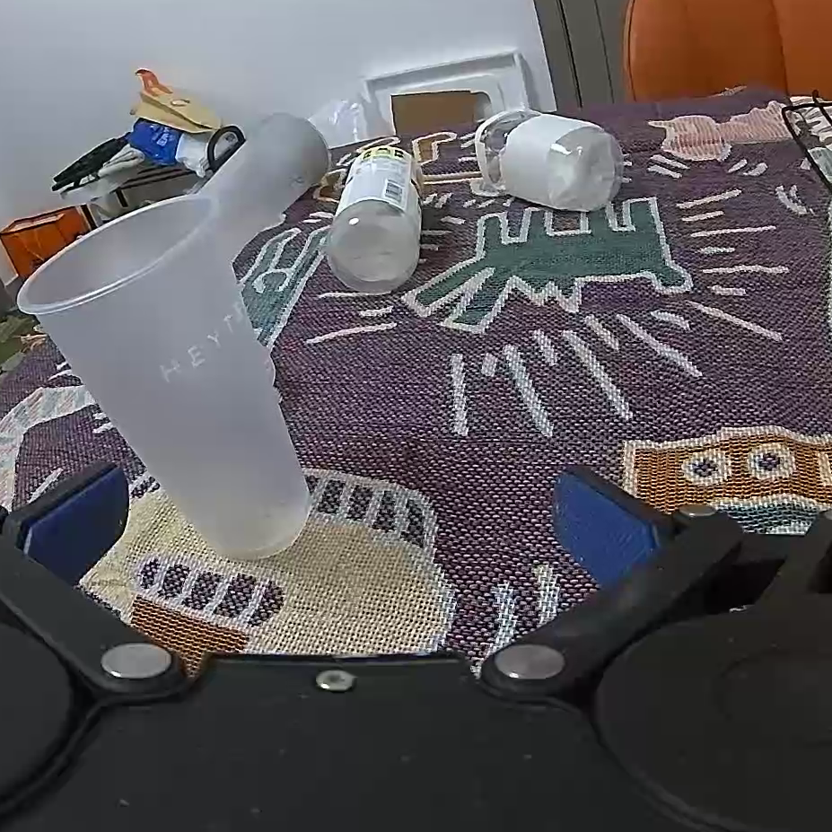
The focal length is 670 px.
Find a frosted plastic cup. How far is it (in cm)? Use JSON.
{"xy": [144, 309], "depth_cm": 21.2}
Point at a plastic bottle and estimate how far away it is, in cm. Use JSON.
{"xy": [372, 244], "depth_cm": 42.7}
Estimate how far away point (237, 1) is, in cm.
171.2
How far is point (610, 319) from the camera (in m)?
0.347
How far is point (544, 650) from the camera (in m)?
0.060
